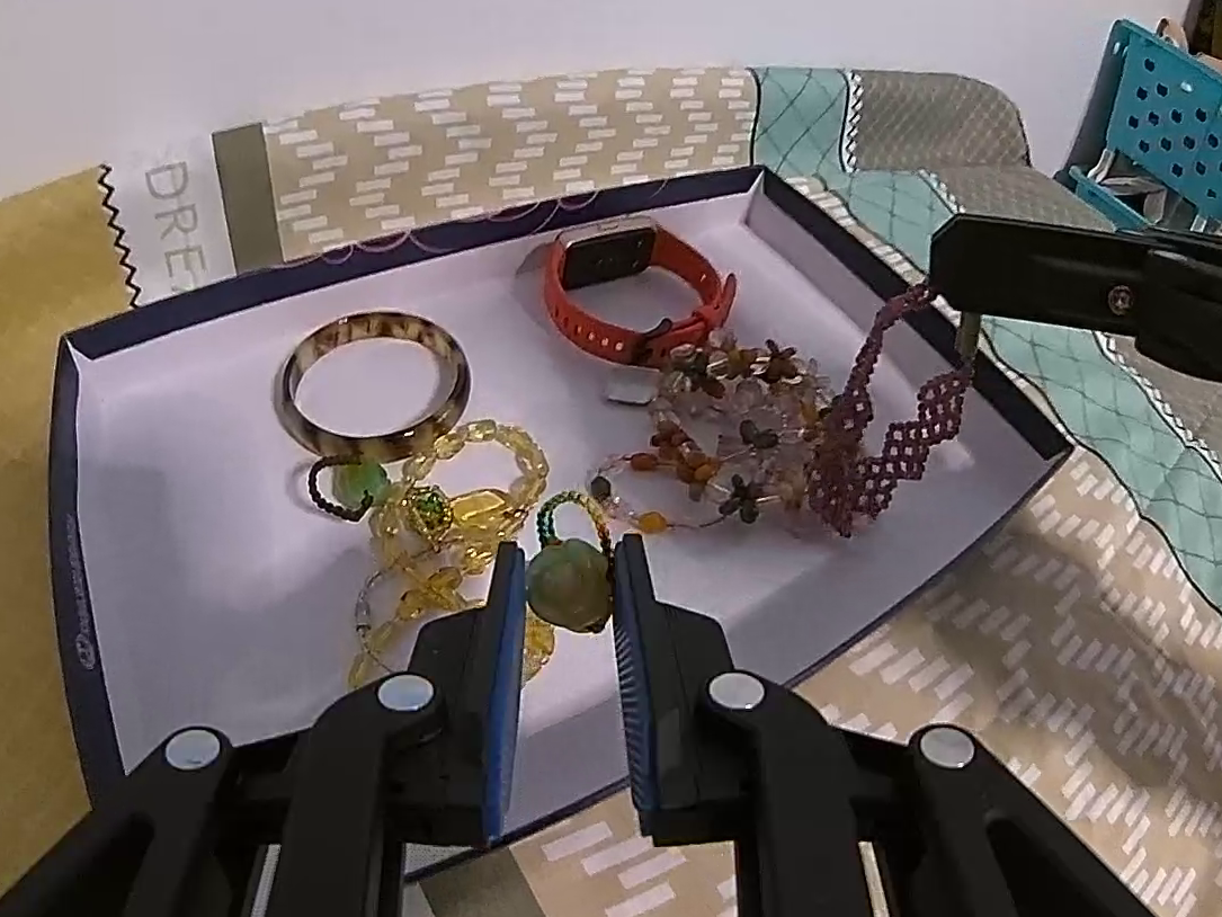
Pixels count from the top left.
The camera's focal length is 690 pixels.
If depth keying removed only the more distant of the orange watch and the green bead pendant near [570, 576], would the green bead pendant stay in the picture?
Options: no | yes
yes

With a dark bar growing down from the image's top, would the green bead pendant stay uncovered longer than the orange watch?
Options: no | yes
yes

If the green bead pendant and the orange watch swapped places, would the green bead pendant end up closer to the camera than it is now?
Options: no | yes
no

